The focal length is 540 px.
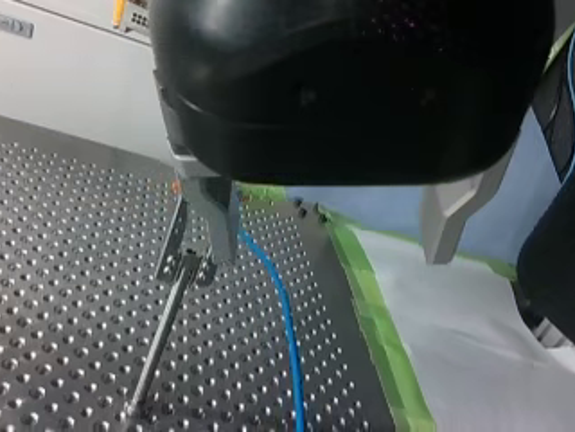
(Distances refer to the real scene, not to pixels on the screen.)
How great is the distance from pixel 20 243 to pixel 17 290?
0.060m

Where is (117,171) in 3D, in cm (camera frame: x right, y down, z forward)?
(-19.1, -4.9, 61.8)

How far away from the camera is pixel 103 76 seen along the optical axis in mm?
1058

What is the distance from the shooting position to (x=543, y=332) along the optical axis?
0.743 m

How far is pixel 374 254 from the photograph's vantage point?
687 millimetres

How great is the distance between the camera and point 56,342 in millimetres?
368

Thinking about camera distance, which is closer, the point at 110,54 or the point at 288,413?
the point at 288,413

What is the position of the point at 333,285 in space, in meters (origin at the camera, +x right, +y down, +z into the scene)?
(0.049, 0.074, 0.578)

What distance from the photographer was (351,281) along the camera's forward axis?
597 millimetres

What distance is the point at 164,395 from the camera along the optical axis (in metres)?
0.363

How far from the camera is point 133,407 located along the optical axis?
0.338 m

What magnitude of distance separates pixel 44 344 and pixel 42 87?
81.5 cm

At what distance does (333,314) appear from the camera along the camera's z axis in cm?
52.8

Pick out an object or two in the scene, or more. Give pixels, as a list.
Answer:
- blue cable [291,333]

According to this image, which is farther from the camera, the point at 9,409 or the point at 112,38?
the point at 112,38

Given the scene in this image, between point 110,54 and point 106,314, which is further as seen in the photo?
point 110,54

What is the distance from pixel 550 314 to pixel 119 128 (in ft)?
2.771

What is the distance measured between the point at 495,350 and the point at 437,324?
84mm
